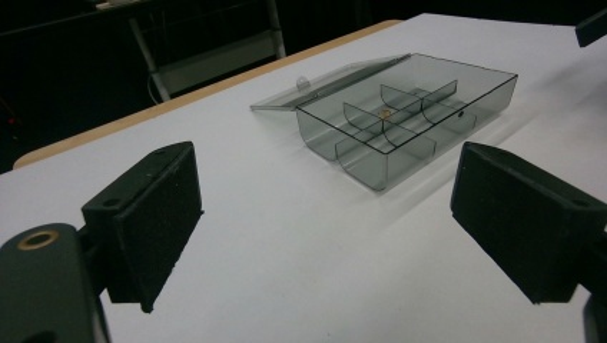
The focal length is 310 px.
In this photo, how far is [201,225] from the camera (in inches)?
10.57

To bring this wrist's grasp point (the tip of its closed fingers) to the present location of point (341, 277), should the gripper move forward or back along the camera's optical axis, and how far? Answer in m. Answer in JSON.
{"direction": "forward", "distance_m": 0.096}

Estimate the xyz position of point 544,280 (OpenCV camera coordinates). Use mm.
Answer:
(56, 26, 72)

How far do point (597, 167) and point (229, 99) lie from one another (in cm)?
43.3

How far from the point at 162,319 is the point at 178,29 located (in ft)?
5.862

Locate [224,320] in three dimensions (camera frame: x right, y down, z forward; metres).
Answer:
(-0.051, 0.095, 0.196)

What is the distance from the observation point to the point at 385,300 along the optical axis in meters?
0.190

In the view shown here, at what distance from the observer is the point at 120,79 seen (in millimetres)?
1653

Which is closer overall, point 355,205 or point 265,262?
point 265,262

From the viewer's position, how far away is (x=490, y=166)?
8.6cm

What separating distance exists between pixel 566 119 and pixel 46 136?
6.832 ft

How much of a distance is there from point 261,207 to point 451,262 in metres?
0.155

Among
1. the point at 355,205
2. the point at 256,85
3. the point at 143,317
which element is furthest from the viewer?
the point at 256,85

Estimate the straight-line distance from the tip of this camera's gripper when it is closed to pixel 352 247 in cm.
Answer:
12.8

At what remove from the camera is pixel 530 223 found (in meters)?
0.075

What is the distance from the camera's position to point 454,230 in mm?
224

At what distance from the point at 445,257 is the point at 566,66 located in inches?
14.29

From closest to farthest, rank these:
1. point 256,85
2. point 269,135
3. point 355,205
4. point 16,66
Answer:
point 355,205, point 269,135, point 256,85, point 16,66

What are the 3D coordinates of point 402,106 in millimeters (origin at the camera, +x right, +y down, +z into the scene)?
(118, -78, 369)

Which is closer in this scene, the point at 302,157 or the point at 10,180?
the point at 302,157

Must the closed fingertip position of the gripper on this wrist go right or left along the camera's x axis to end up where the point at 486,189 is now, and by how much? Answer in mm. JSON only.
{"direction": "right", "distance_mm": 43}

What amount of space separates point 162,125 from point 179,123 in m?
0.028

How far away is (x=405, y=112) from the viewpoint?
1.110 feet

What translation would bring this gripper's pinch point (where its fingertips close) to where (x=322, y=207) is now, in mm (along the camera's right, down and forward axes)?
(6, 29, 151)

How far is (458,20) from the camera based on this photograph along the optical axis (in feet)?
2.075

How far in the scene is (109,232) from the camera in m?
0.063
